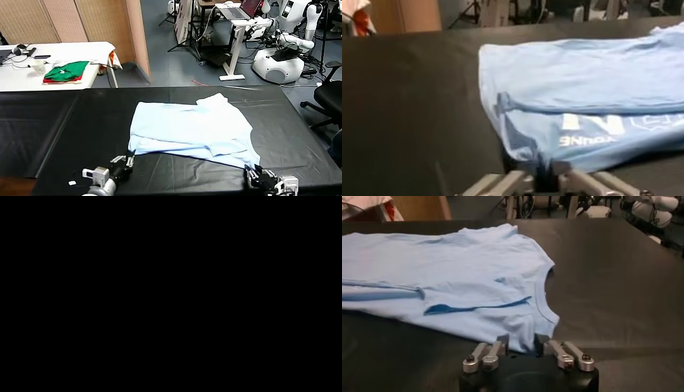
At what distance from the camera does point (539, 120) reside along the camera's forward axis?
11.12 inches

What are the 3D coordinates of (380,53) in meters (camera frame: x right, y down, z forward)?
(-0.204, -0.069, 0.454)

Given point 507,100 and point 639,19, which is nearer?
point 507,100

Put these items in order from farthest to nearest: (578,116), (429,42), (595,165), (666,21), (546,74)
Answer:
(666,21) > (429,42) > (546,74) > (578,116) > (595,165)

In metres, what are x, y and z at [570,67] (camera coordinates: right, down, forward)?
(0.079, -0.040, 0.382)

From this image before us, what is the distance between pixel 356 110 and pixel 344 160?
0.271 feet

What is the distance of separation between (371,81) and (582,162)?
28.5 cm

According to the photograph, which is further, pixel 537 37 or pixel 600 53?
pixel 537 37

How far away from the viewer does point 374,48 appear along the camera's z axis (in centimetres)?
47.3

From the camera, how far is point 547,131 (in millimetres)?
270

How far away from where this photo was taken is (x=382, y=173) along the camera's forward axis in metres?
0.235

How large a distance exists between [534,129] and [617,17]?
176.4 centimetres

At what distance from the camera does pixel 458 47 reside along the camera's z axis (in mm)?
474

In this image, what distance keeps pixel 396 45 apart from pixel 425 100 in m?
0.199

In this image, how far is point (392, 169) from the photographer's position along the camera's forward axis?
0.239 m

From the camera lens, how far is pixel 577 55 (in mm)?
423

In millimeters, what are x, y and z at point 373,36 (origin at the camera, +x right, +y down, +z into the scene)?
(-249, -111, 528)

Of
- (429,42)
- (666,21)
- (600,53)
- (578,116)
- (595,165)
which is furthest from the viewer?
(666,21)

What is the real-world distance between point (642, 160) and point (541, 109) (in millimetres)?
106

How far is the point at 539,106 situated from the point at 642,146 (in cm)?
10.4

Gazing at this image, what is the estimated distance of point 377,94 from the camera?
13.68 inches

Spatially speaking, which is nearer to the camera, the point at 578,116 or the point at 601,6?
the point at 578,116

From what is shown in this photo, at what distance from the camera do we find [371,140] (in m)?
0.272
